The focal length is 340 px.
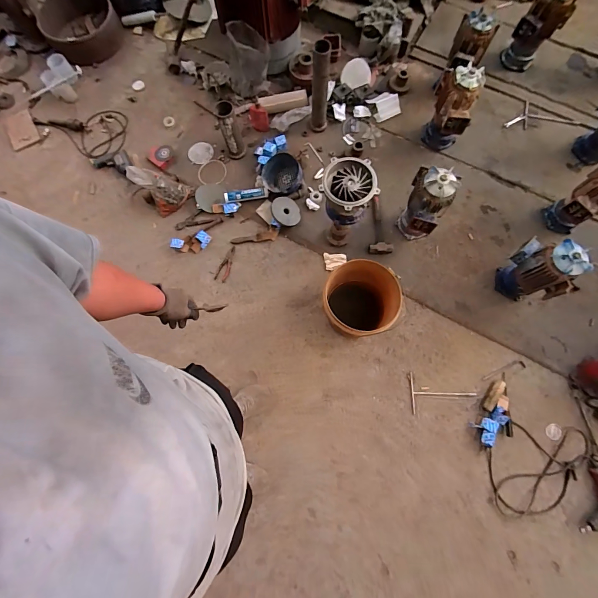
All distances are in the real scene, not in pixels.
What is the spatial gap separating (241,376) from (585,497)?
1637 mm

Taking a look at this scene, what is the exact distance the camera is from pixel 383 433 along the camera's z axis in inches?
60.12

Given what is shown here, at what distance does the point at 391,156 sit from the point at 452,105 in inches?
14.49

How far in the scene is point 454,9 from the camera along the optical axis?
208.2cm

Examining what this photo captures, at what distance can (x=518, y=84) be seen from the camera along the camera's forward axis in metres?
1.92

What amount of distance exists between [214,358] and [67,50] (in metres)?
2.18

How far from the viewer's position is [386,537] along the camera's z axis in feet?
4.72

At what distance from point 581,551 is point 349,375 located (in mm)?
1237

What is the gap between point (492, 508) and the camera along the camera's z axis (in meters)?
1.48

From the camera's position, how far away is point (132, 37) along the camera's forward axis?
2173 mm

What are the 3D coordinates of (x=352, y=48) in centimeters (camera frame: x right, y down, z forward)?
(30.9, -144.0, 193.7)

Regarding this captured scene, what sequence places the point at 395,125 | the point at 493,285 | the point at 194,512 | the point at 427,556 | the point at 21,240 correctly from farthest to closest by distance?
the point at 395,125 > the point at 493,285 > the point at 427,556 > the point at 194,512 > the point at 21,240

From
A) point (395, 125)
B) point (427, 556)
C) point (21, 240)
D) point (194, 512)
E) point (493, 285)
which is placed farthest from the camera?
point (395, 125)

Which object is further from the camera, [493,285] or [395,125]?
[395,125]

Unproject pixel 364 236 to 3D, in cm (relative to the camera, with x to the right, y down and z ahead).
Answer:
(33.5, -31.8, 171.3)

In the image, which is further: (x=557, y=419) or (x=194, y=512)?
(x=557, y=419)

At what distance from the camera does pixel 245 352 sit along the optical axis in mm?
1611

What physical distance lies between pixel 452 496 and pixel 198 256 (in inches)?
65.03

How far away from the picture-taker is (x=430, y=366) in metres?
1.59

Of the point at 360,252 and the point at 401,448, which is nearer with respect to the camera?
the point at 401,448

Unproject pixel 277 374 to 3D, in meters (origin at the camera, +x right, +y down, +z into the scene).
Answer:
(-0.104, 0.358, 1.589)

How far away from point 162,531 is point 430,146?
6.629 feet

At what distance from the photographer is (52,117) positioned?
2.02m
